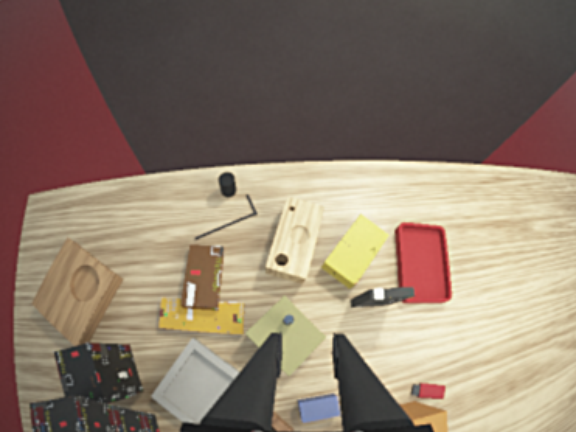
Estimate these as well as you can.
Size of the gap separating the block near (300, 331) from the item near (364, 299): 4.9 centimeters
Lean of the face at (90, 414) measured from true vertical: 0°
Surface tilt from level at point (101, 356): 90°
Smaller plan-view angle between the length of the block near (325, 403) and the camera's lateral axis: 7°
